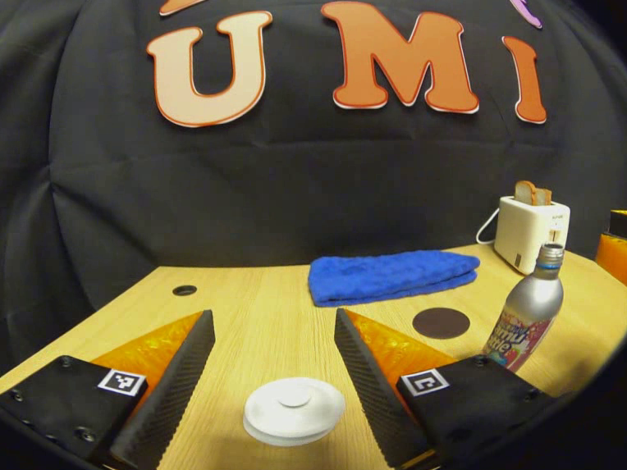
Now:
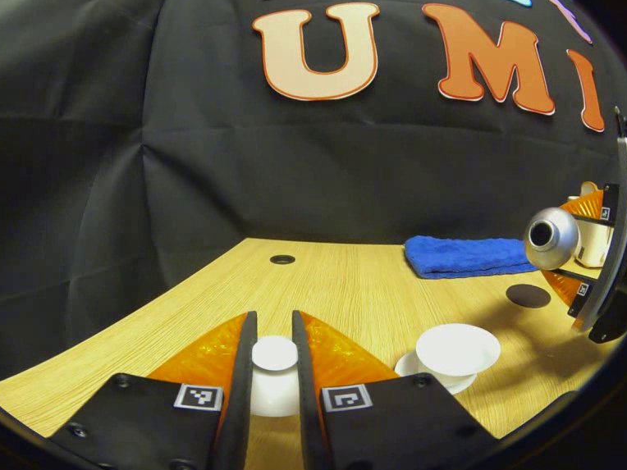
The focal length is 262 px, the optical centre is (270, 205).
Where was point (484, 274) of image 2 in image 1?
[392, 297]
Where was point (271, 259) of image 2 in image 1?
[173, 290]
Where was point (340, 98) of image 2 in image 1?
[228, 121]
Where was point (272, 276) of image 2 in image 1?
[169, 309]
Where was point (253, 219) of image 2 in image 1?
[160, 249]
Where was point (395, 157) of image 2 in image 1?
[290, 177]
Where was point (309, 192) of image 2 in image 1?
[207, 219]
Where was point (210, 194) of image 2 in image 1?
[116, 227]
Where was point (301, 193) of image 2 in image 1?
[199, 221]
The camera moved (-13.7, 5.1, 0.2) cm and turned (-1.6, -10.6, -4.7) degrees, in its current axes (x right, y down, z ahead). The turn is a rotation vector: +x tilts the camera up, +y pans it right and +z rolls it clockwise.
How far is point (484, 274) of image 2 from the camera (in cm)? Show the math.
Same point in image 1: (392, 297)
Lens distortion: too large to triangulate
Depth by eye ~ 38.1 cm
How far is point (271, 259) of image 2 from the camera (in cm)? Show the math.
Same point in image 1: (173, 290)
Lens distortion: too large to triangulate
Depth by eye ~ 58.7 cm
